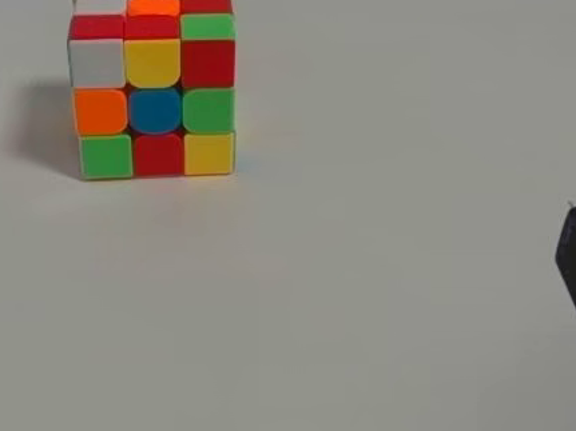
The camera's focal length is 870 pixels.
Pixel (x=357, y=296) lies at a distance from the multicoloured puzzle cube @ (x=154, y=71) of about 9.9cm.
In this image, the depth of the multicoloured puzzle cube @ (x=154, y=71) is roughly 28.5cm.
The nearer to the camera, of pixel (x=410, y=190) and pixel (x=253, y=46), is pixel (x=410, y=190).
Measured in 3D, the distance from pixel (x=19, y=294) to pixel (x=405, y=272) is 12.2cm.
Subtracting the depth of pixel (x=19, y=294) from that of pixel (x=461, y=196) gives 5.6cm.
